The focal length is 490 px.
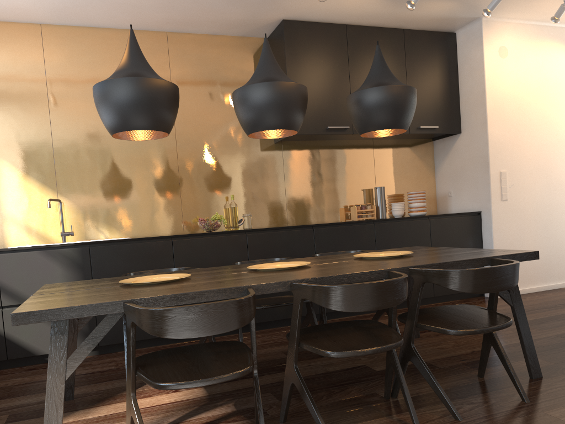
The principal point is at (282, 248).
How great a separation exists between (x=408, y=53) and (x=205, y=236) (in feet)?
9.28

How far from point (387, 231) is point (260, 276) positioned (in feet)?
8.46

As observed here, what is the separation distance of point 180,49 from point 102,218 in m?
1.75

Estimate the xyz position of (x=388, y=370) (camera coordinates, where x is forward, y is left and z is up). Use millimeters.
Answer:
(2395, -519, -599)

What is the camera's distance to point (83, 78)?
4345 millimetres

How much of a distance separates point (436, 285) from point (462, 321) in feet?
8.59

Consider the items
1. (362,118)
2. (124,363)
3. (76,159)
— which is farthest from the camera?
(76,159)

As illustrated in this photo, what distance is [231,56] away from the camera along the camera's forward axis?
15.8ft

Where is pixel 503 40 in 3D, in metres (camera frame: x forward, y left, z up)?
(4.90, -2.22, 2.09)

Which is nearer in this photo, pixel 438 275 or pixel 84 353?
pixel 84 353

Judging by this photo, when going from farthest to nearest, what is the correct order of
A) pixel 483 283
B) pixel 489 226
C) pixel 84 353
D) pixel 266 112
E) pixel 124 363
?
pixel 489 226 > pixel 124 363 > pixel 266 112 > pixel 483 283 > pixel 84 353

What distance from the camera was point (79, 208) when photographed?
4363mm

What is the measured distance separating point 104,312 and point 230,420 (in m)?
0.88

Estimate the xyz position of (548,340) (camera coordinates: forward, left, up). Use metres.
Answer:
(3.29, -1.80, -0.62)

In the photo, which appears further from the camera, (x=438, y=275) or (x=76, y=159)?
(x=76, y=159)

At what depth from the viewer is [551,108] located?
514 centimetres

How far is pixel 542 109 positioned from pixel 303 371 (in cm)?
399

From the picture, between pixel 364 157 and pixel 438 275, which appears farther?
pixel 364 157

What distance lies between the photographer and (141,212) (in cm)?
455

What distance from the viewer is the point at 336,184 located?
17.2 ft

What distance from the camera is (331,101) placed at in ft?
15.3

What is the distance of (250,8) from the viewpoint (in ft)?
13.9

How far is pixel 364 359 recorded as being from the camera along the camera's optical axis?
125 inches
